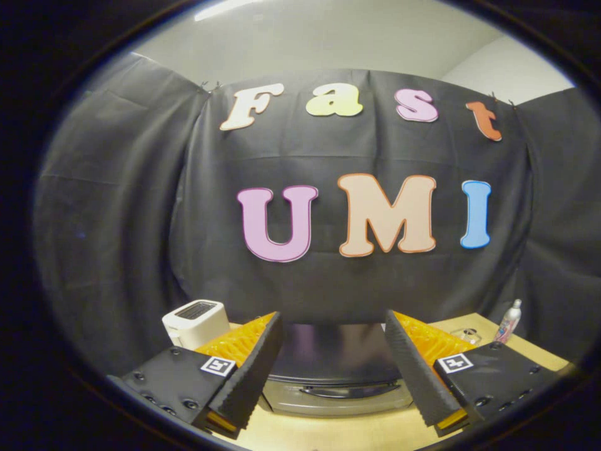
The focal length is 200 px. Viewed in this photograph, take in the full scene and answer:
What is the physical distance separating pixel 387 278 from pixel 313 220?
0.349m

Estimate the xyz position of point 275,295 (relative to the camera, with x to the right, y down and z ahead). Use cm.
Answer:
(-9.9, 29.2, 71.6)

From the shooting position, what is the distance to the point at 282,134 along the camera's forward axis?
70.6 centimetres

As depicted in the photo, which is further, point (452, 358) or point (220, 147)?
point (220, 147)

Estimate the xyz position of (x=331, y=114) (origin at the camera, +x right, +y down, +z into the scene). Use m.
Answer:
(0.097, -0.488, 0.675)

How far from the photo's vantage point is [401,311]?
0.635 metres

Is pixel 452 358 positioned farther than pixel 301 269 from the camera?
No

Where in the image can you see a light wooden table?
(345, 433)

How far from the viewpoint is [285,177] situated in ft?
2.305

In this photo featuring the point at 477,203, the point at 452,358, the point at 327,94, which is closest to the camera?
the point at 452,358

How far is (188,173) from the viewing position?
754mm

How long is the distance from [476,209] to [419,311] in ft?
1.688

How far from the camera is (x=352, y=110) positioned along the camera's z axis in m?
0.666

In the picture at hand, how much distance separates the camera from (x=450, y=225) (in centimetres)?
59.8

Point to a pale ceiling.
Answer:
[333,44]

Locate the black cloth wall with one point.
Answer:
(120,219)

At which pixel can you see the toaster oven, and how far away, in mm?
(336, 366), 362 mm

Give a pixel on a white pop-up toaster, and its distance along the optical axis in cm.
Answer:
(196,321), 43.7 cm

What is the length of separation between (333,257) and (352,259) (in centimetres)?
6.2

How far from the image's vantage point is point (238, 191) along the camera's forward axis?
2.408 ft

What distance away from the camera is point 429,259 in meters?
0.616

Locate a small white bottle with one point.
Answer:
[509, 320]

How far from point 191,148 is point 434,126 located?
1021 mm
